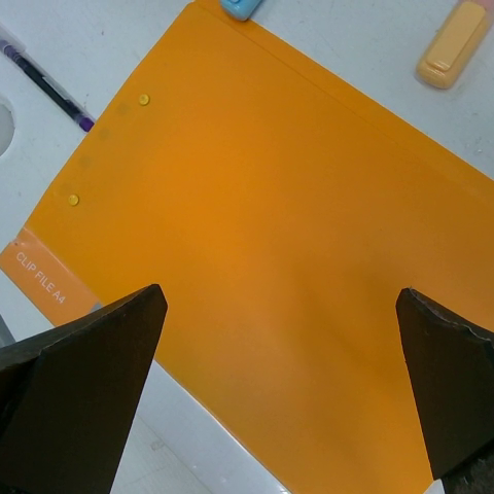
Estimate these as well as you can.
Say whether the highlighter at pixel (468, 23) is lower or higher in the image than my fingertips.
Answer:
Higher
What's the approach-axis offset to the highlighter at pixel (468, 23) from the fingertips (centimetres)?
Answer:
16.0
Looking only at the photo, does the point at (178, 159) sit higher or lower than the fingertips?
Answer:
Higher
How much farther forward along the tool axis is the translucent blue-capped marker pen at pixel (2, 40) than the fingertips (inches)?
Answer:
9.8
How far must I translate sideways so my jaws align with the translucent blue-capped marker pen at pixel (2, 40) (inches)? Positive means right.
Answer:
-9.1
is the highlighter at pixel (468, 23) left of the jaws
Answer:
No
